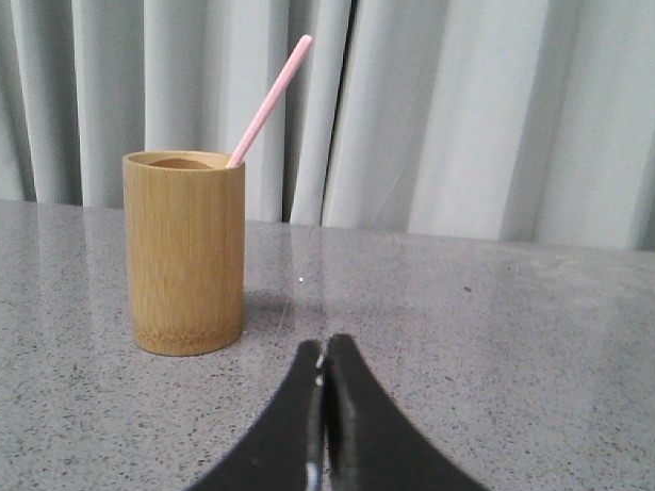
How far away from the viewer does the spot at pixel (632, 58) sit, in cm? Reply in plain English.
The distance between the lens and the spot at pixel (632, 58) is 64.2 cm.
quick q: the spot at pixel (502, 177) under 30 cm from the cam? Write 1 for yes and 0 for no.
0
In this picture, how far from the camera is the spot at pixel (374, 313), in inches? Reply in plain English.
The spot at pixel (374, 313) is at a depth of 17.6 in.
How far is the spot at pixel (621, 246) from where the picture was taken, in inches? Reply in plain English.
The estimated depth of the spot at pixel (621, 246) from the camera is 27.6 in.
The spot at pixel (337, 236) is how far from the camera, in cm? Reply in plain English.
From the viewpoint of this photo, the spot at pixel (337, 236) is 65.4 cm away.
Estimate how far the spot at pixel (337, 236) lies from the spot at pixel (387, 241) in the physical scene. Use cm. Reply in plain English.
The real-world distance between the spot at pixel (387, 241) and the spot at pixel (337, 236) is approximately 6.2 cm.
